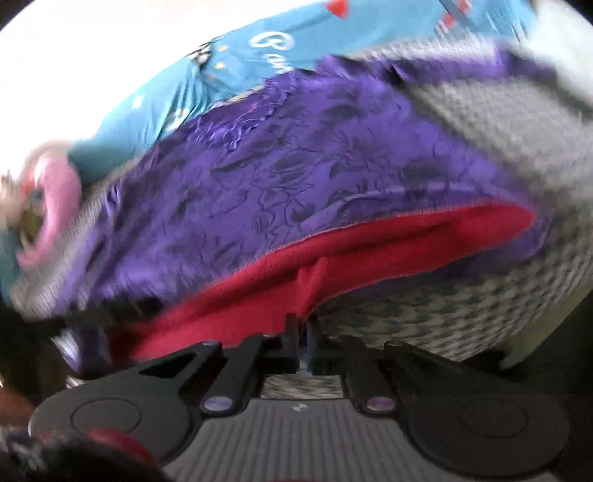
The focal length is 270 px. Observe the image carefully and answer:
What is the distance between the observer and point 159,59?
0.525m

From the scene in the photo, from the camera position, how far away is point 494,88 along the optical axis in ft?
0.943

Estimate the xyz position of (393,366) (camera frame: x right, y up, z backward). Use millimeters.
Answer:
(29, -33, -76)

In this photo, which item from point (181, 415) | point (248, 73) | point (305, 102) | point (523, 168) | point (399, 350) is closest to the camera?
point (181, 415)

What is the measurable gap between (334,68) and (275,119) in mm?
149

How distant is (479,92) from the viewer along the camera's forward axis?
0.291 metres

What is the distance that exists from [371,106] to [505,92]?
0.736ft

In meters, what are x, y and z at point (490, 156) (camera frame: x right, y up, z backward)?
(0.189, 0.099, -0.214)

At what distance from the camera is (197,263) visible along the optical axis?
10.34 inches

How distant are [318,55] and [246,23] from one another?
21.5cm

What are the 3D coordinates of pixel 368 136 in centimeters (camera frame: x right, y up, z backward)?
(8.1, 13.8, -29.5)

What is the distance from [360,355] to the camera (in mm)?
83

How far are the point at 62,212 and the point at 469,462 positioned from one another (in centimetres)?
79.0

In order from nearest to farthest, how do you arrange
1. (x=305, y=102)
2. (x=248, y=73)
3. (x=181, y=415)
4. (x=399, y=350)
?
1. (x=181, y=415)
2. (x=399, y=350)
3. (x=305, y=102)
4. (x=248, y=73)

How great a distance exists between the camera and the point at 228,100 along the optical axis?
0.553 metres

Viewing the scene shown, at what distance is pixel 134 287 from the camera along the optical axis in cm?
27.1

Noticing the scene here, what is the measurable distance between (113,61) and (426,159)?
810 mm

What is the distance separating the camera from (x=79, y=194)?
0.547 meters

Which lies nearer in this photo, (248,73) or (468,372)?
(468,372)

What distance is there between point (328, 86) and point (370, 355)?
1.482 ft

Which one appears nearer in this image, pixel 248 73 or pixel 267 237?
pixel 267 237

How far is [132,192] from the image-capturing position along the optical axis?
0.413 meters

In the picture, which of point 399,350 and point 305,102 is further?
point 305,102
